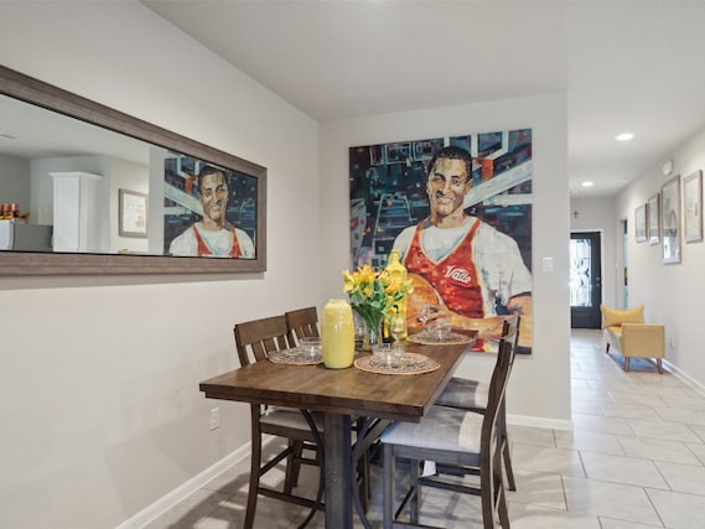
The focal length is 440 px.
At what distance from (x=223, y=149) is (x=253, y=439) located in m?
1.71

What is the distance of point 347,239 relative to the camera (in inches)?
155

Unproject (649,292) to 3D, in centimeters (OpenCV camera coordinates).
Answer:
(396, 38, 585)

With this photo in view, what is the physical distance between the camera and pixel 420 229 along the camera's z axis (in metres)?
3.65

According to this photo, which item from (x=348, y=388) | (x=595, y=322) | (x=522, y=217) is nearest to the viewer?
(x=348, y=388)

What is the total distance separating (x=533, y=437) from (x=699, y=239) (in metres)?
2.64

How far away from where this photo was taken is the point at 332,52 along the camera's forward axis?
2.68m

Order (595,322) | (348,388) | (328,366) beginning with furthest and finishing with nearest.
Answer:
1. (595,322)
2. (328,366)
3. (348,388)

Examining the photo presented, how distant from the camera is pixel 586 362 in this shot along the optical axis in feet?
18.3

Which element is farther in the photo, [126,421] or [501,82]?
[501,82]

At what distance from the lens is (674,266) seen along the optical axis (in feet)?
16.0

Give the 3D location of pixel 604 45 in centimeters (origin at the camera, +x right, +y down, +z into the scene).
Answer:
(147, -128, 257)

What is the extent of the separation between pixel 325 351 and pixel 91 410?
3.35 ft

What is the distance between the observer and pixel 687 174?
178 inches

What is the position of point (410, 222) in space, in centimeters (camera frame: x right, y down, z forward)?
(49, -35, 368)

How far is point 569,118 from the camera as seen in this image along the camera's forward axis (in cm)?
391

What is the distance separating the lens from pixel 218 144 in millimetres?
2712

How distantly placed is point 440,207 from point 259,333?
201 cm

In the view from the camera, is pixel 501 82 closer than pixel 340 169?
Yes

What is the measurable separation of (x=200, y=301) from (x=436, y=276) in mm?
1889

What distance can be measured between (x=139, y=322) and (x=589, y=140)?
4551 millimetres

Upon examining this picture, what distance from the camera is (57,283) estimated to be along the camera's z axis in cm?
176

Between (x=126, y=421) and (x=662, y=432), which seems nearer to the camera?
(x=126, y=421)
